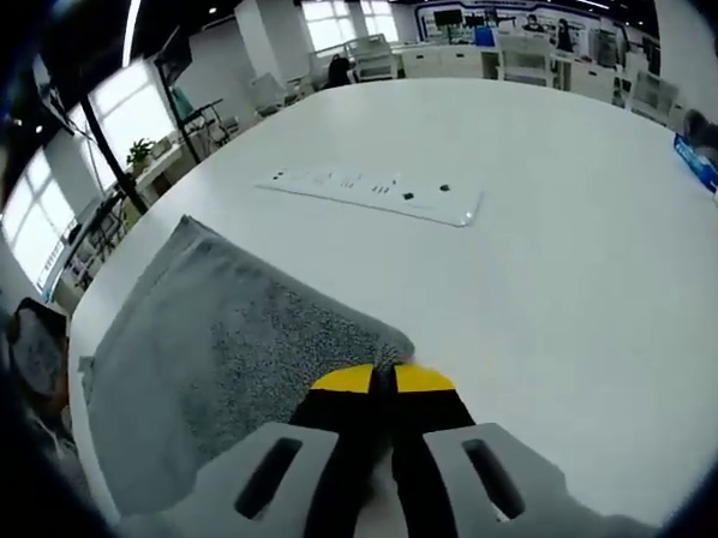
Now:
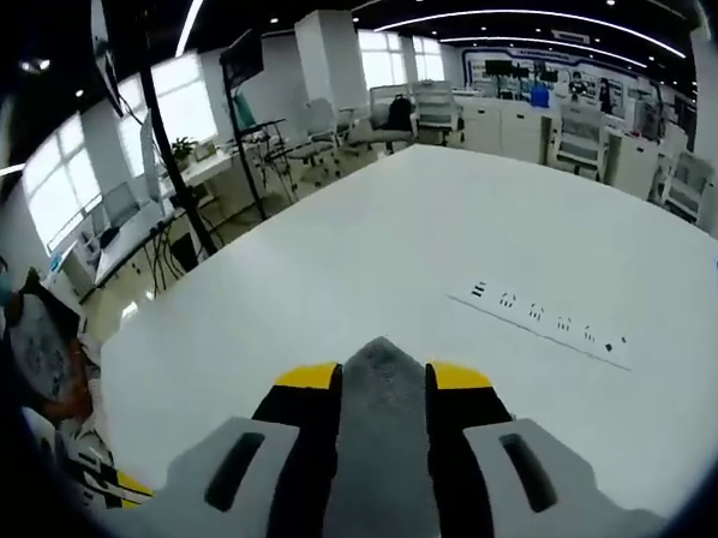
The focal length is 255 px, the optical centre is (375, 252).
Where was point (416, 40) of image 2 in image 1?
[363, 3]
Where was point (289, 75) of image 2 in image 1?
[235, 59]
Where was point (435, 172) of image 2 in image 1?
[317, 106]
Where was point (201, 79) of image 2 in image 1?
[150, 83]
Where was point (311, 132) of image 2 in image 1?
[258, 108]
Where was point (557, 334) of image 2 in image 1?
[337, 192]
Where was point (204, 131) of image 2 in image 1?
[161, 130]
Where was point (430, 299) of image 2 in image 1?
[241, 193]
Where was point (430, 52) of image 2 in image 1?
[380, 13]
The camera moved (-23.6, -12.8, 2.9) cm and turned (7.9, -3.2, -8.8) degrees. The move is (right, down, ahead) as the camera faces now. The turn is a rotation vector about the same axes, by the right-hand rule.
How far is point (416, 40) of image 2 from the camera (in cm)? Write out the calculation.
Same point in image 1: (363, 3)
Lens distortion: too large to triangulate
Estimated depth ~ 462.7 cm
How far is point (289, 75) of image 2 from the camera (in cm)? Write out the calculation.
Same point in image 1: (235, 59)
Lens distortion: too large to triangulate
Estimated depth ~ 357.5 cm
